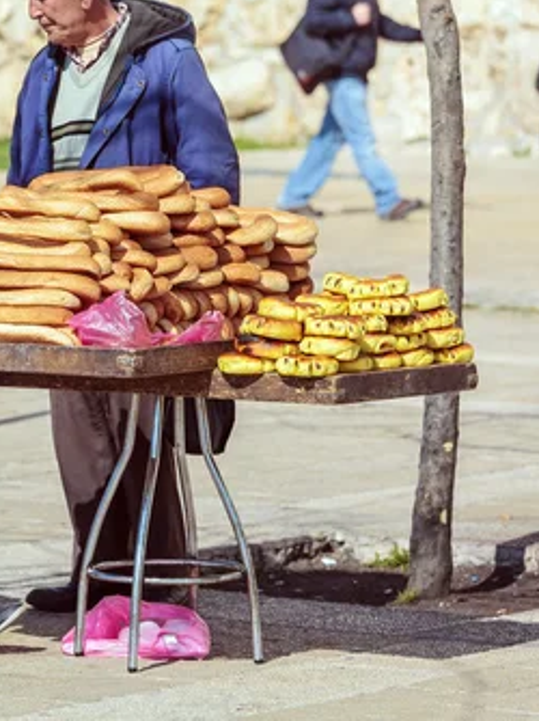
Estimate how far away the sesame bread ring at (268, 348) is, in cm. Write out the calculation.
Endpoints: (238, 348), (298, 351)
Actual size ≈ 13.8 cm
Apparent size = √((298 - 238)² + (351 - 348)²) = 60 px
Focal length ≈ 5660 px
Distance from the camera = focal length · actual size / apparent size = 5660 · 13.8 / 60 = 1301.8 cm
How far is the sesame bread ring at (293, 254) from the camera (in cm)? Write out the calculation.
Endpoints: (269, 254), (316, 254)
Actual size ≈ 11.9 cm
Apparent size = 316 - 269 = 47 px
Distance from the camera = focal length · actual size / apparent size = 5660 · 11.9 / 47 = 1433.1 cm
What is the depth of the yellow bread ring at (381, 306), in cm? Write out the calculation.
Endpoints: (349, 311), (413, 305)
Actual size ≈ 15.2 cm
Apparent size = √((413 - 349)² + (311 - 305)²) = 64 px
Distance from the camera = focal length · actual size / apparent size = 5660 · 15.2 / 64 = 1344.2 cm
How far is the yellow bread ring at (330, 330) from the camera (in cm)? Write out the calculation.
Endpoints: (303, 324), (363, 330)
Actual size ≈ 13.9 cm
Apparent size = √((363 - 303)² + (330 - 324)²) = 60 px
Distance from the camera = focal length · actual size / apparent size = 5660 · 13.9 / 60 = 1311.2 cm
